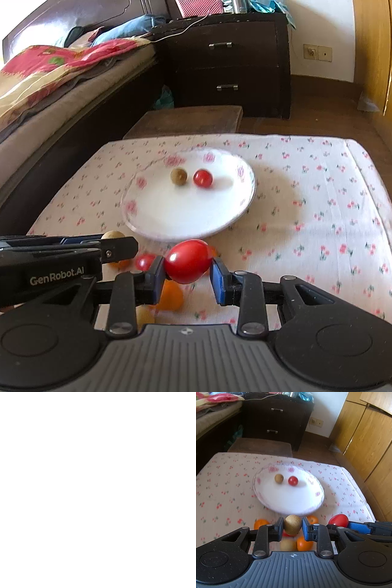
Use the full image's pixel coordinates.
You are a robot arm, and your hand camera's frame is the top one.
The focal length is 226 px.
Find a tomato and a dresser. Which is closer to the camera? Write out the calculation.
Tomato: pixel (188, 261), depth ≈ 13.4 cm
Dresser: pixel (245, 60), depth ≈ 75.6 cm
Depths: 13.4 < 75.6
Closer to the camera: tomato
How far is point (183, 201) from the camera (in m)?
0.323
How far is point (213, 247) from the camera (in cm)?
26.1
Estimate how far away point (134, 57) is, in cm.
68.7
